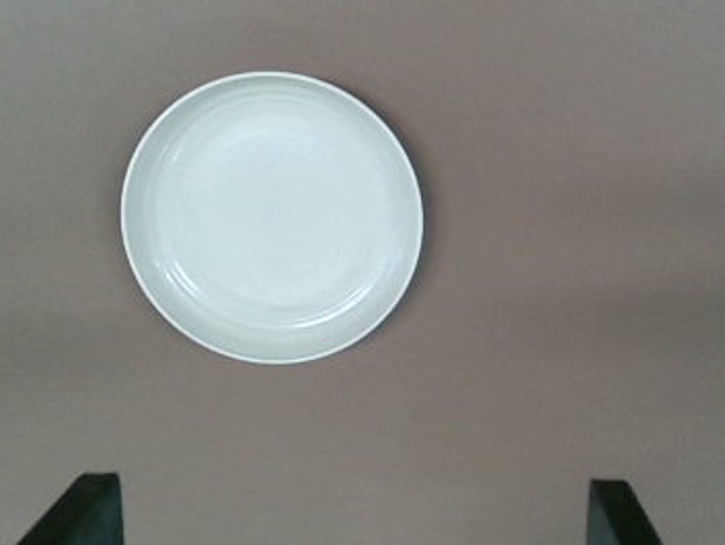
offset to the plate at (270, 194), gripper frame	left: 83 mm; up: 26 mm; forward: 382 mm
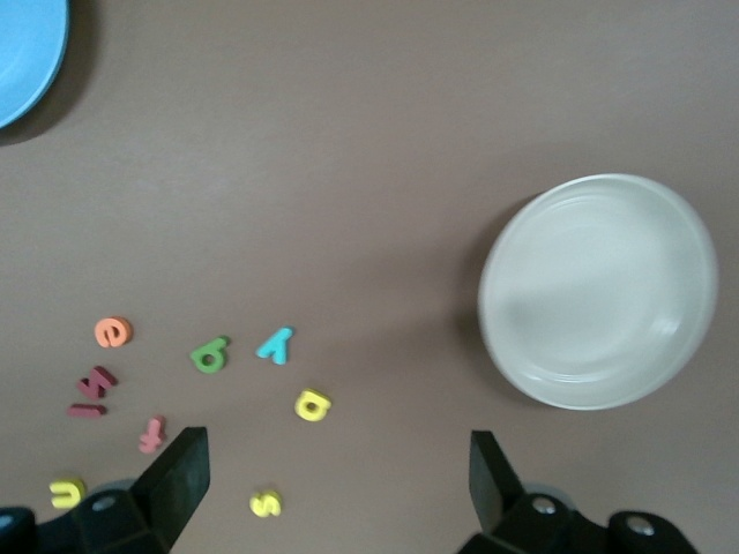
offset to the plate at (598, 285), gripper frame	right: 209 mm; up: 28 mm; forward: 224 mm
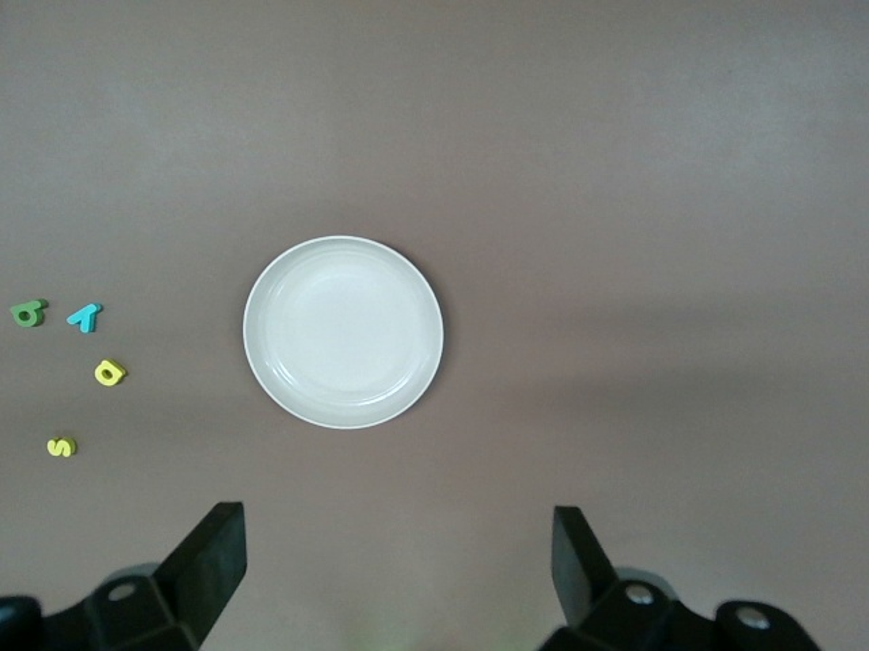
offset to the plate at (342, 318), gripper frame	left: 83 mm; up: 26 mm; forward: 380 mm
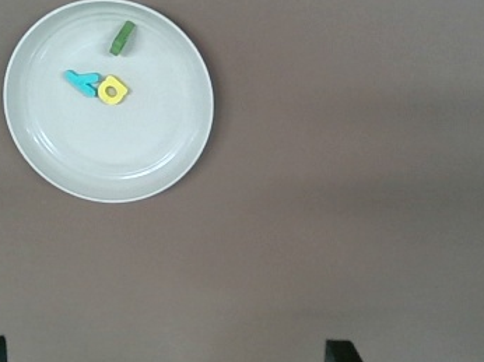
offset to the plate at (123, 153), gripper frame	left: 69 mm; up: 18 mm; forward: 390 mm
